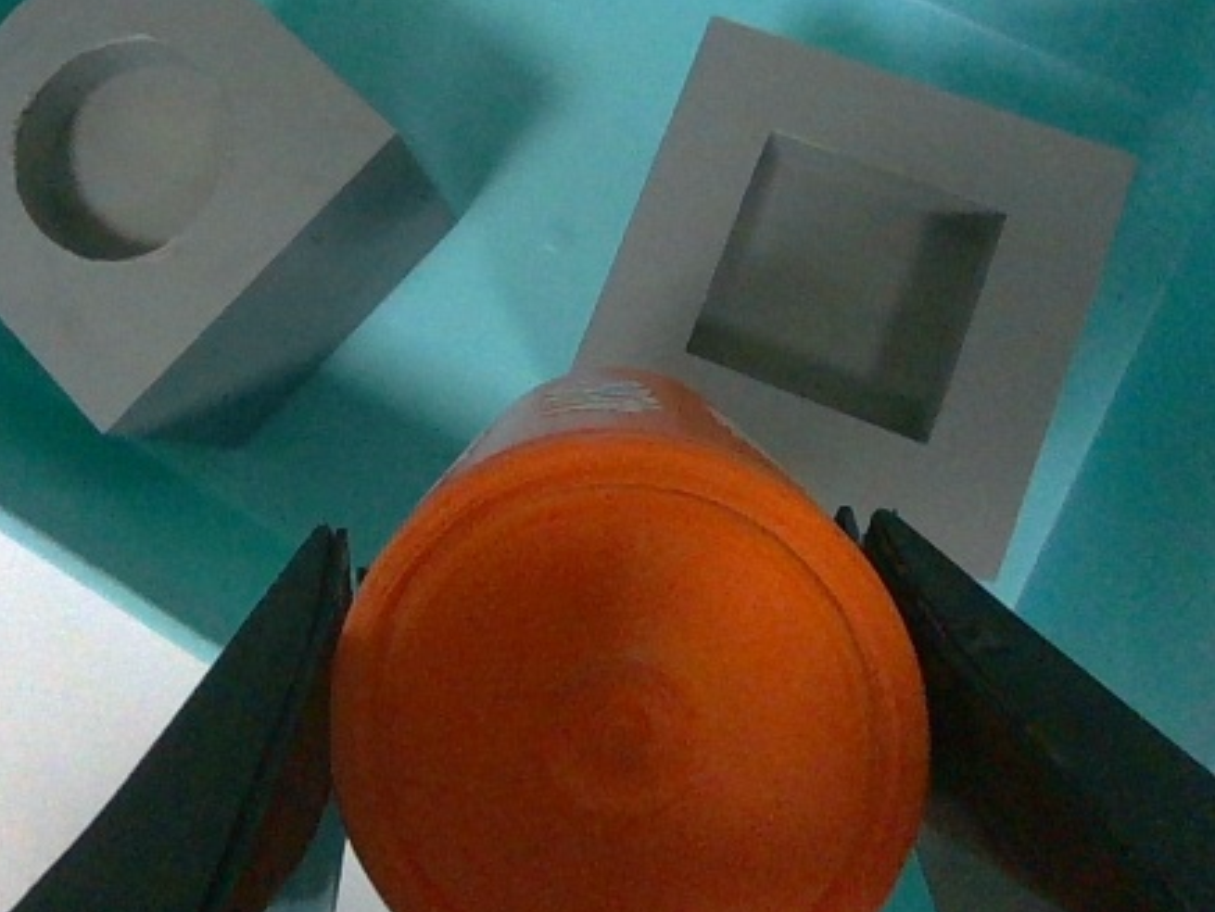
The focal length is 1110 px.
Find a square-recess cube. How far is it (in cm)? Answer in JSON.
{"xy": [860, 257], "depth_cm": 23.0}
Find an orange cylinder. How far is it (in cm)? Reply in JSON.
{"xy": [632, 699], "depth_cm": 8.1}
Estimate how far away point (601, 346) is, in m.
0.221
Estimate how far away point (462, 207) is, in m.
0.314
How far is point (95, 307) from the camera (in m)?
0.238
